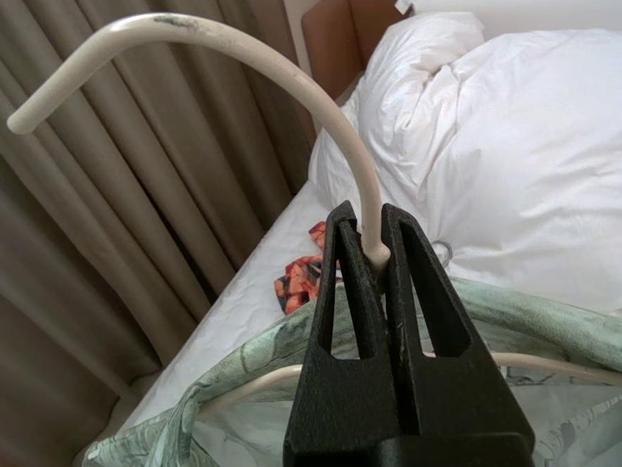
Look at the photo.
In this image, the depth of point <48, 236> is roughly 1.57 meters.
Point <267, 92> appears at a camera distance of 2.05 meters.
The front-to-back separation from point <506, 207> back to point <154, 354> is 1.11 meters.
